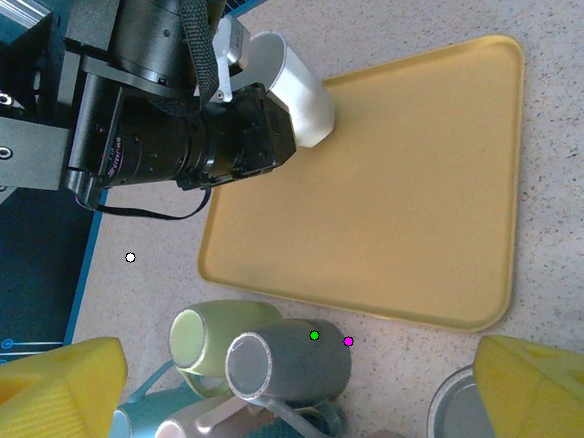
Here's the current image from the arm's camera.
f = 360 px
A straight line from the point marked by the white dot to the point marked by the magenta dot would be 459 millimetres long.
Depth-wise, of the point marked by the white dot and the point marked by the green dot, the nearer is the point marked by the green dot.
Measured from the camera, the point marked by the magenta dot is 348 millimetres away.
